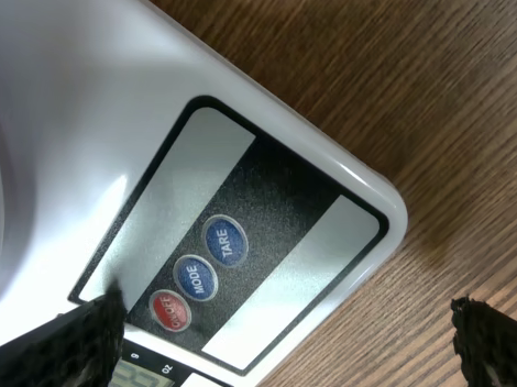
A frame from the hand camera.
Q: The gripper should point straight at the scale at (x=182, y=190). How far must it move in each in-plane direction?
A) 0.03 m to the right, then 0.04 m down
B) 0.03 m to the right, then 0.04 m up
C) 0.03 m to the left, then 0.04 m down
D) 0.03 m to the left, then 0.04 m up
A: D
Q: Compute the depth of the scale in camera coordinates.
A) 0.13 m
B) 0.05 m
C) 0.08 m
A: C
